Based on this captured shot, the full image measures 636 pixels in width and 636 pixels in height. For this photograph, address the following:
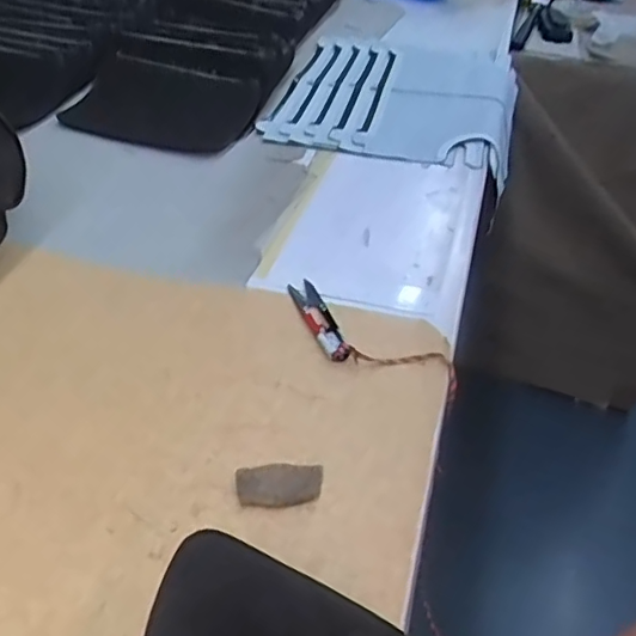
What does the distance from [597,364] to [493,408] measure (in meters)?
0.28

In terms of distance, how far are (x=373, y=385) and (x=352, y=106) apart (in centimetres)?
48.0

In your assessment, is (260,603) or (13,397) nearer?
(260,603)

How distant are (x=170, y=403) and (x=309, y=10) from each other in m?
0.82

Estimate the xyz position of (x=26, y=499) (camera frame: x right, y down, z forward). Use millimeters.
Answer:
(-185, 115, 427)

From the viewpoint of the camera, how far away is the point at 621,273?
1.30m

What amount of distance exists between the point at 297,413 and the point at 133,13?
76.9 cm

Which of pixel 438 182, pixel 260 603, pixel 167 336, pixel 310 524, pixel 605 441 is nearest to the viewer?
pixel 260 603

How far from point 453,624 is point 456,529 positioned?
9.30 inches

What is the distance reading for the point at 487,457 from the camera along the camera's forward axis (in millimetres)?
1620

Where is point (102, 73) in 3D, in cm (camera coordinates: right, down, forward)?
(-28.1, -31.8, 87.1)

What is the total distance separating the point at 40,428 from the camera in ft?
1.54

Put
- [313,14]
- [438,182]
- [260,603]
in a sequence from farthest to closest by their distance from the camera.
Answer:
[313,14] → [438,182] → [260,603]

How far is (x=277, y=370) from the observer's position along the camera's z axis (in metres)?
0.51

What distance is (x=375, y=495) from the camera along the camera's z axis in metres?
0.44

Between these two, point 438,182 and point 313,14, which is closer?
point 438,182

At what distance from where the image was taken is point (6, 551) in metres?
0.40

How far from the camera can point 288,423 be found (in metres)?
0.47

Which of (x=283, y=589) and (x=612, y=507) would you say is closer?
(x=283, y=589)

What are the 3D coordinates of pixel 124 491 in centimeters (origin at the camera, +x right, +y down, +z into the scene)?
(-12.5, 11.3, 43.3)

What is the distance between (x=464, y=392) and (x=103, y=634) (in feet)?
4.02

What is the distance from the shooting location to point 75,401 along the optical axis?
1.616ft

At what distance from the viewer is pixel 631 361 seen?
156.0 cm
